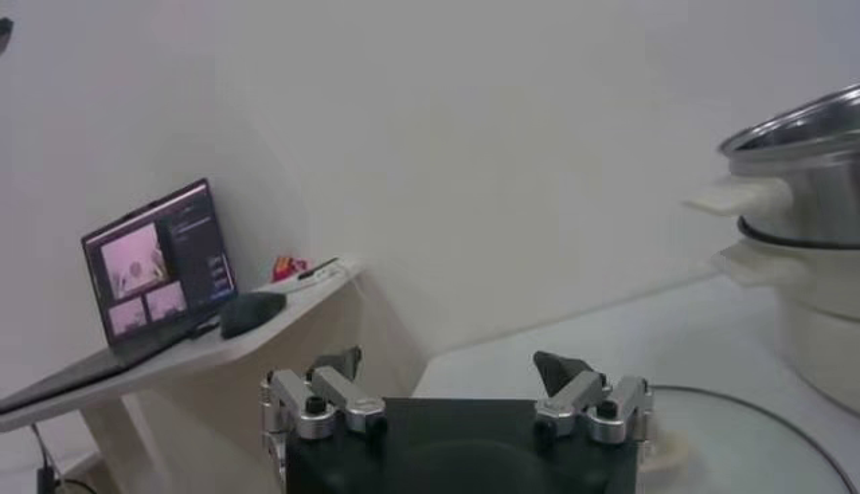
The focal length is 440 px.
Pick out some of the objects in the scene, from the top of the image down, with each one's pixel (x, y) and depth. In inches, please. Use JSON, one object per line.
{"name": "red snack packet", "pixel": [285, 267], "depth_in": 29.3}
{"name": "black laptop", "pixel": [161, 270], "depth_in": 33.8}
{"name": "white power strip", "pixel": [293, 285], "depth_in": 27.3}
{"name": "white steamer pot", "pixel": [819, 290], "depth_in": 12.7}
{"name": "black computer mouse", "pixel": [246, 312], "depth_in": 20.6}

